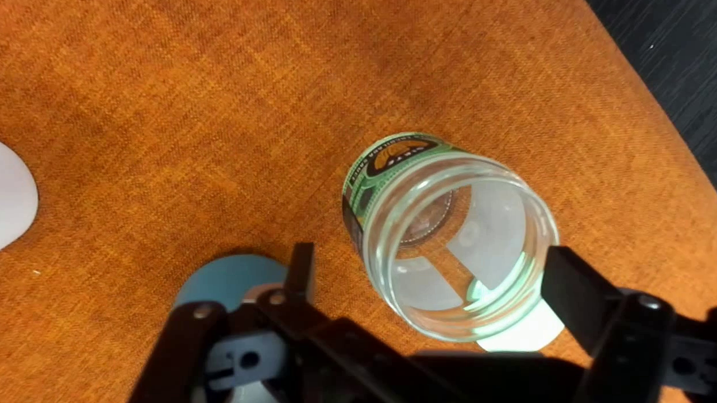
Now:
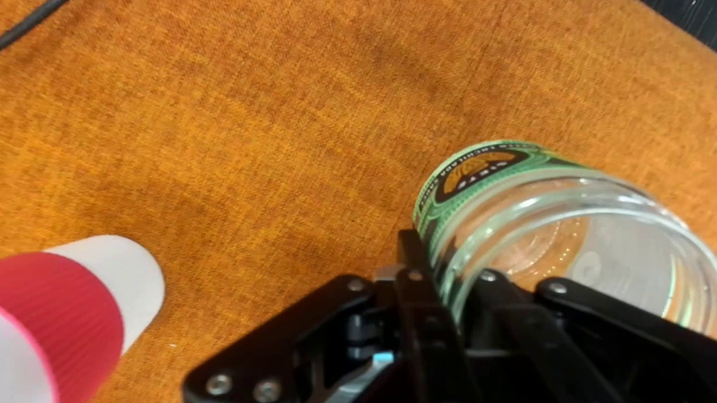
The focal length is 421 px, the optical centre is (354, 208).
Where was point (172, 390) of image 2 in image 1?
[27, 319]
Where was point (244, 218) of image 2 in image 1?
[148, 151]
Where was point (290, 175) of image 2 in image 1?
[211, 116]
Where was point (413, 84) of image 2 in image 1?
[366, 52]
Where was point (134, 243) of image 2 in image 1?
[8, 149]
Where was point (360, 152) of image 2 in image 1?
[293, 110]
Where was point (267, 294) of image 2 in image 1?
[158, 238]
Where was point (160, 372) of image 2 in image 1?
[15, 298]
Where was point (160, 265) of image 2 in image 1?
[36, 181]
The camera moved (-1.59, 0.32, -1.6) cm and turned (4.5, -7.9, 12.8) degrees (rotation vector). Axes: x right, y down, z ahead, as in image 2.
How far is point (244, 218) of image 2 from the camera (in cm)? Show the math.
In image 1: (148, 151)
Lens distortion: small
With the camera's turn undone = (148, 151) rotated by (-4.5, 7.9, -12.8) degrees = (213, 224)
Shift in x = 213 - 244 = -31 px
Pixels from centre = 213 - 354 = -141 px
Depth = (focal length * move right - pixels from centre * move ahead) / shift = (421 * (-1.59) - (-141) * (-1.6)) / (-31) = (-669.39 - 225.6) / (-31) = -894.99 / (-31) = 28.9 cm
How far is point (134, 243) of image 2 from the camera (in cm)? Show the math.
In image 1: (8, 149)
Lens distortion: small
With the camera's turn undone = (8, 149) rotated by (-4.5, 7.9, -12.8) degrees = (95, 251)
Shift in x = 95 - 134 = -39 px
Pixels from centre = 95 - 354 = -259 px
Depth = (focal length * move right - pixels from centre * move ahead) / shift = (421 * (-1.59) - (-259) * (-1.6)) / (-39) = (-669.39 - 414.4) / (-39) = -1083.79 / (-39) = 27.8 cm
